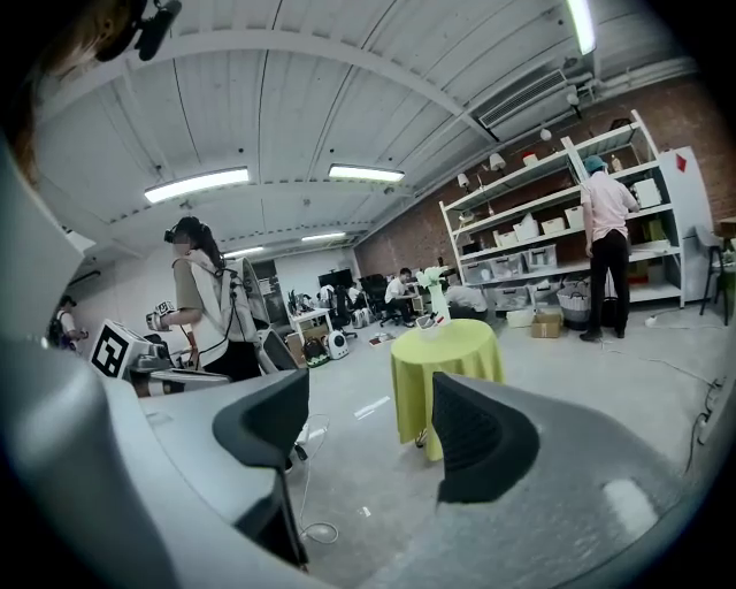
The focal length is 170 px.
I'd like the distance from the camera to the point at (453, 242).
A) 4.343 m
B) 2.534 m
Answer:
B)
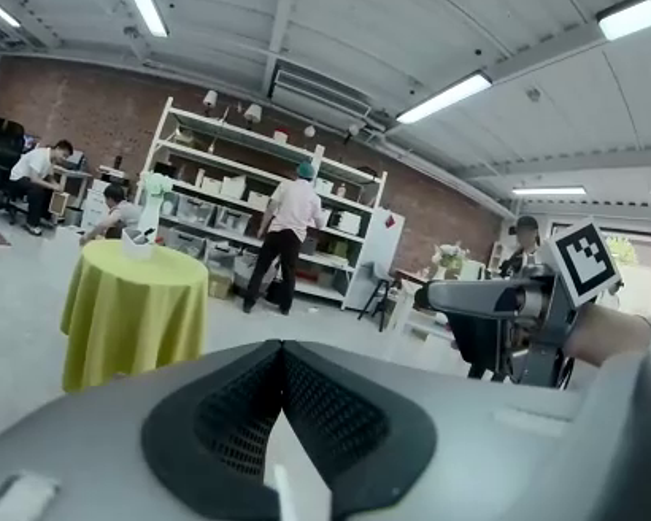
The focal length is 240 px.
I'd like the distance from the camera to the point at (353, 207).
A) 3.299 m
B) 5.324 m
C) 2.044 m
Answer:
A)
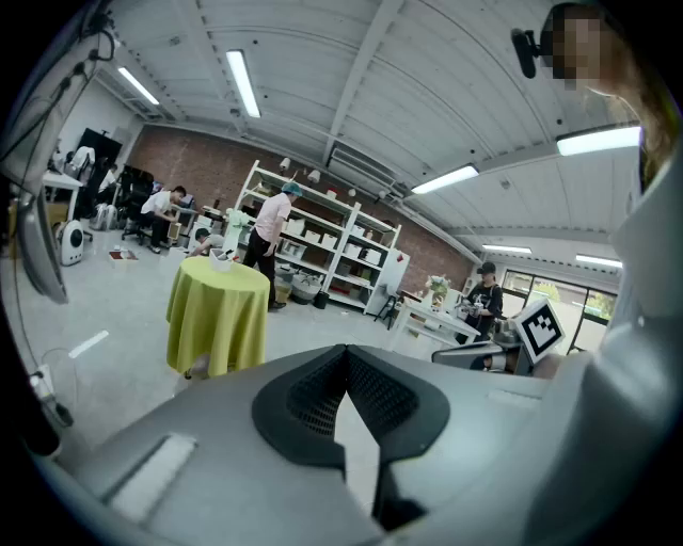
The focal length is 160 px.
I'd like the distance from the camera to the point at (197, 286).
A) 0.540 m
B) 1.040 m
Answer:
A)
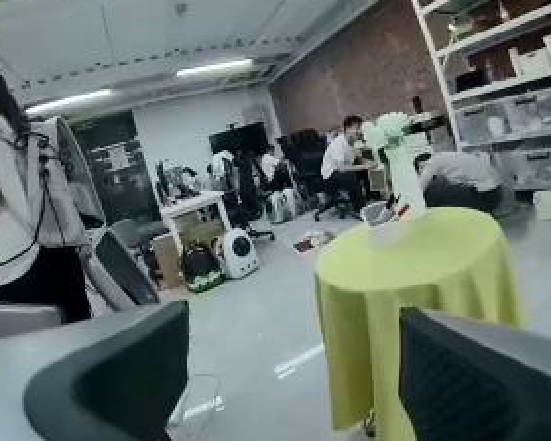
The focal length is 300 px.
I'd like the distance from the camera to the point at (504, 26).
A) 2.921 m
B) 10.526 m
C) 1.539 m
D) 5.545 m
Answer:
C)
